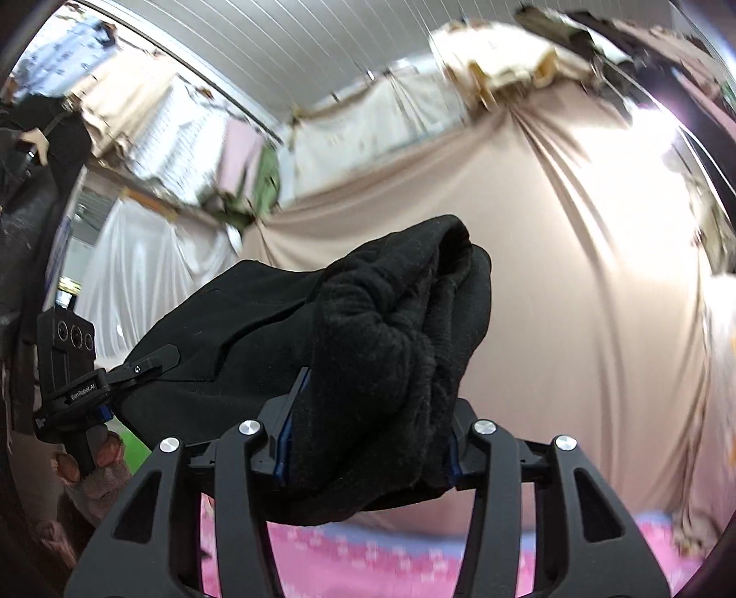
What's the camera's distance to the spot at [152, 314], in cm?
Approximately 79.7 cm

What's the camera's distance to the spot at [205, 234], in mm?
Approximately 1077 mm

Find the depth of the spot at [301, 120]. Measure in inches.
Approximately 55.7 in

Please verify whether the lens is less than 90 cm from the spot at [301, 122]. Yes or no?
No

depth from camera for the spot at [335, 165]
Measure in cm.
Approximately 115.8 cm

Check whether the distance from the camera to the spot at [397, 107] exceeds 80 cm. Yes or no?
Yes

